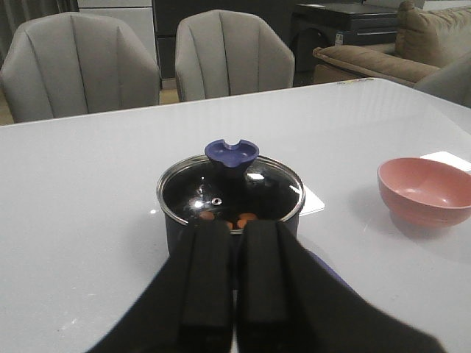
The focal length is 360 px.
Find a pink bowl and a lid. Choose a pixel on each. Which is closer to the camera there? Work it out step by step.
Pink bowl: at (425, 191), depth ≈ 54.1 cm
Lid: at (195, 189), depth ≈ 44.0 cm
Comparison: 44.0 < 54.1
Answer: lid
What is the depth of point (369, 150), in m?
0.707
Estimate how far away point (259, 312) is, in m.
0.076
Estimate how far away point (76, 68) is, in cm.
124.5
